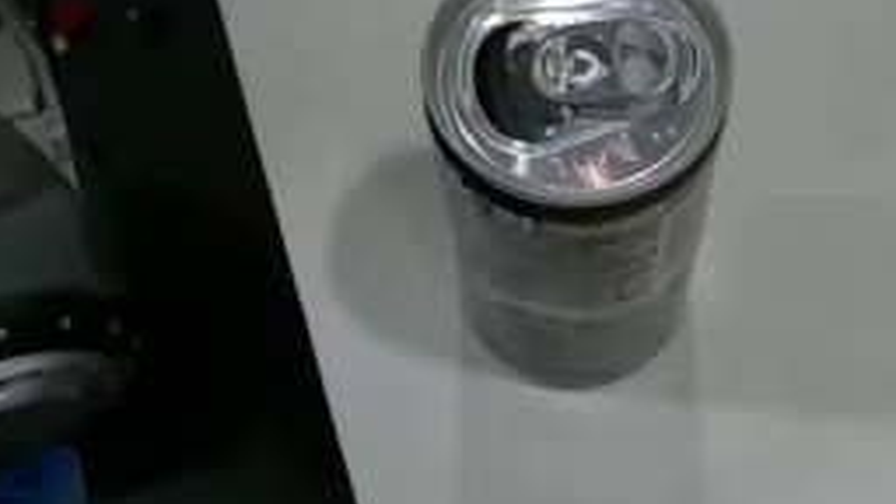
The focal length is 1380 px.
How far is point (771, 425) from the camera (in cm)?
30.3
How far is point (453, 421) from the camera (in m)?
0.301
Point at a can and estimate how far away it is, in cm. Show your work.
Pixel: (575, 127)
Edges: (439, 157), (715, 157)
Size in the image = 715 − 439 = 276 px
Real size ≈ 4.5 cm
Distance = focal length × real size ÷ size in the image = 1380 × 4.5 ÷ 276 = 22.5 cm
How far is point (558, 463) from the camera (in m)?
0.297
